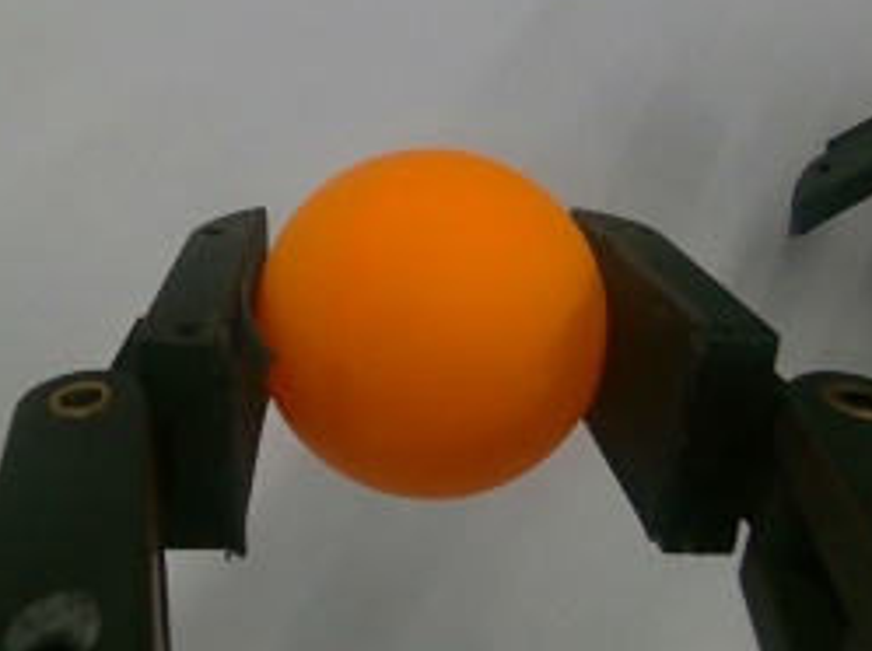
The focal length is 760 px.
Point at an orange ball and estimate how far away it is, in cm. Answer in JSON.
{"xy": [428, 292], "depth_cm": 8.4}
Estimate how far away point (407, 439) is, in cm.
8.6
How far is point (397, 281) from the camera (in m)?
0.085
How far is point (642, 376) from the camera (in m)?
0.086
